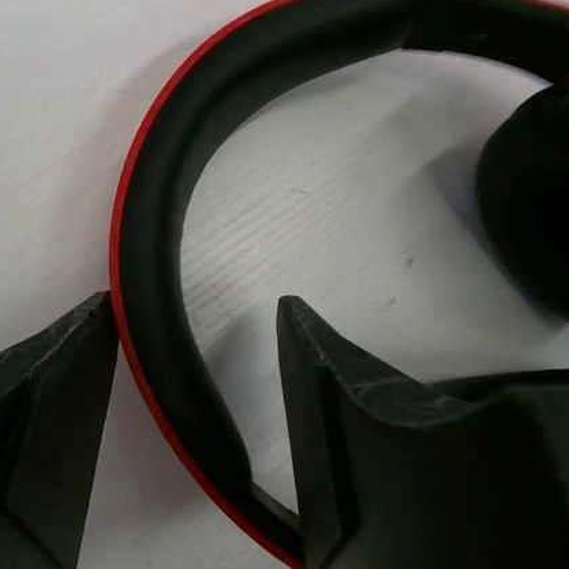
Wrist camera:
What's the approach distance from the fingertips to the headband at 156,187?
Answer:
0.015 metres.
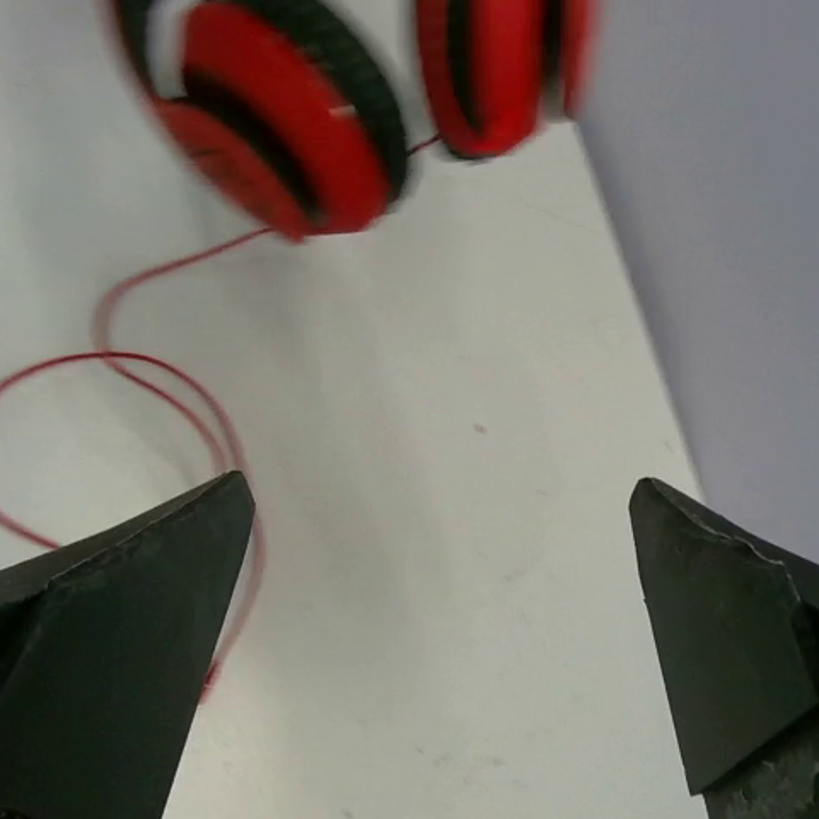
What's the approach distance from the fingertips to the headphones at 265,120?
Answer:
0.119 metres.
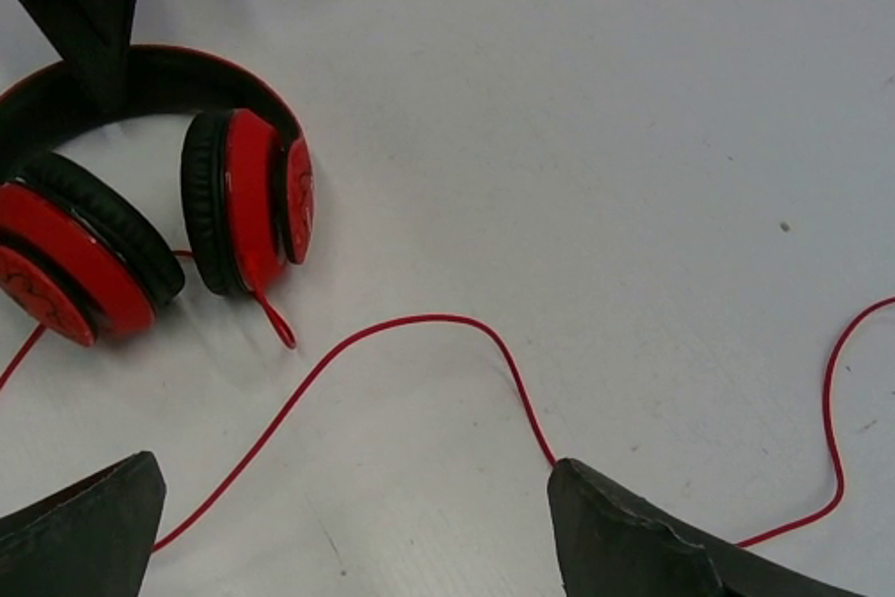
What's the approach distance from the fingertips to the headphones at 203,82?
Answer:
0.310 metres.
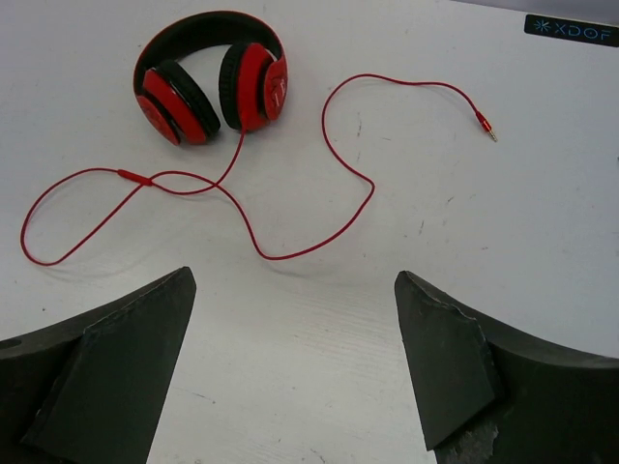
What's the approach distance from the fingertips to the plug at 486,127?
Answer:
0.273 metres.
